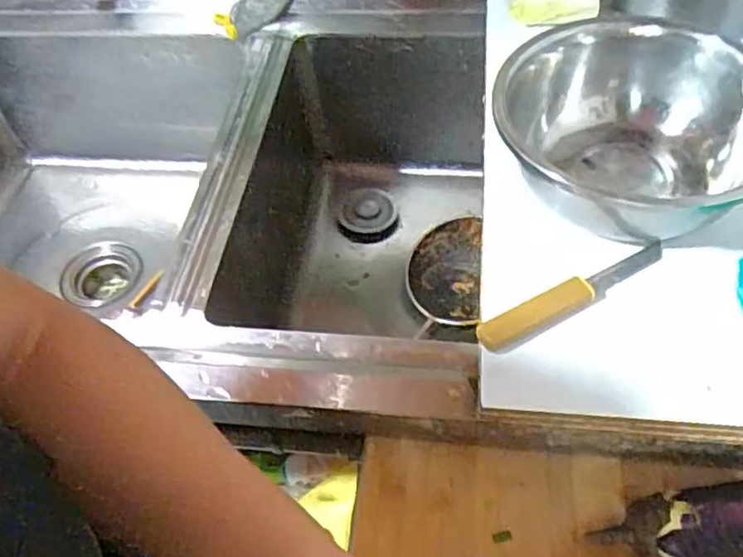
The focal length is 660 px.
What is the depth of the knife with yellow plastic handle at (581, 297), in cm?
52.1
